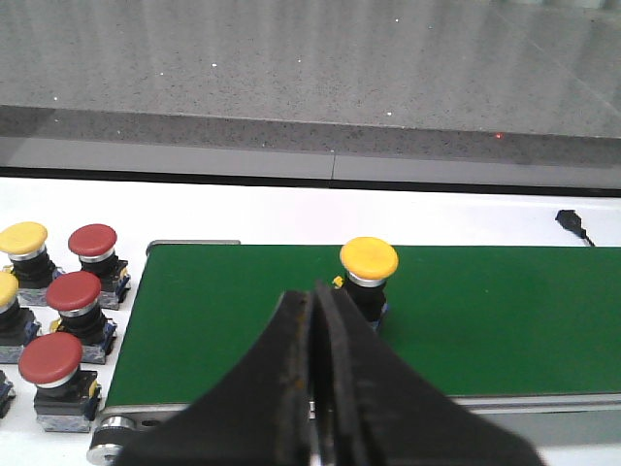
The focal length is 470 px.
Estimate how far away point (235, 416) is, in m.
0.062
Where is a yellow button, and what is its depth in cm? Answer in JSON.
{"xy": [10, 283], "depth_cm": 35.9}
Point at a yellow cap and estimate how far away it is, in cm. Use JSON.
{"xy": [370, 257], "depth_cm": 31.2}
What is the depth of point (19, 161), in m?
0.587
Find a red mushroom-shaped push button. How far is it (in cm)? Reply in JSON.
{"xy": [50, 359], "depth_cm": 31.2}
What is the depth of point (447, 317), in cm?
37.2
